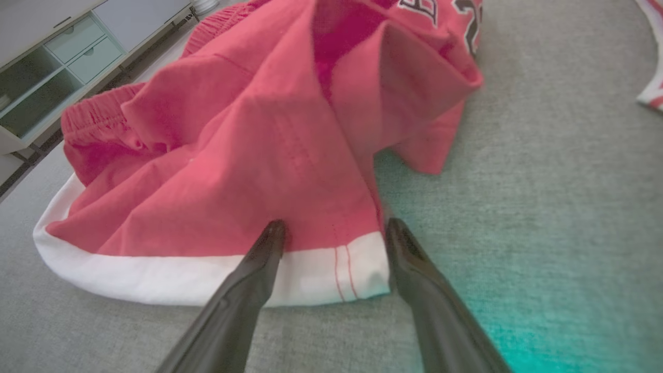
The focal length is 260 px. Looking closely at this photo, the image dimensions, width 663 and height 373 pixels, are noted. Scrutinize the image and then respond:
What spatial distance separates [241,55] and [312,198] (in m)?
0.08

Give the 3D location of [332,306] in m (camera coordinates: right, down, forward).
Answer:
(0.000, 0.035, 0.090)

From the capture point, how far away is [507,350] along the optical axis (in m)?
0.07

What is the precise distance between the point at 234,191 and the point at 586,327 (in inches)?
4.46

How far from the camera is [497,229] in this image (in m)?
0.09

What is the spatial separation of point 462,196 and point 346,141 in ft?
0.16

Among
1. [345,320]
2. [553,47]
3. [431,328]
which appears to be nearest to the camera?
[431,328]

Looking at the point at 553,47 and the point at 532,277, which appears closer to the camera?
the point at 532,277

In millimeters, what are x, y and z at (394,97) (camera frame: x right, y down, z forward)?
(20, -34, 80)

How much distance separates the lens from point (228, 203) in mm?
95

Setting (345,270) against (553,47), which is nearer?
(345,270)

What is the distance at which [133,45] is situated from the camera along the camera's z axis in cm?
192.7

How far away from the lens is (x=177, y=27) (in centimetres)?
251.0

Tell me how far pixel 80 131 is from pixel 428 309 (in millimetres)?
196

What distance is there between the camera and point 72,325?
0.432 feet

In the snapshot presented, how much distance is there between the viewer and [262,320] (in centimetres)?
9.6

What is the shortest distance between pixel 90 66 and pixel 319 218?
248.4 centimetres

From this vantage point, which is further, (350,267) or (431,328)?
(350,267)

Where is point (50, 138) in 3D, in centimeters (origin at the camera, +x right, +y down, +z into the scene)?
(-183.1, -45.1, 156.8)

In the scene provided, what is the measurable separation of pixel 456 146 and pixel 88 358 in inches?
7.75

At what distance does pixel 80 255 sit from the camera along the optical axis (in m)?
0.14

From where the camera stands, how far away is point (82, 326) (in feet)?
0.42

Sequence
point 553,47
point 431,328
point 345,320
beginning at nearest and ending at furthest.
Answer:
1. point 431,328
2. point 345,320
3. point 553,47
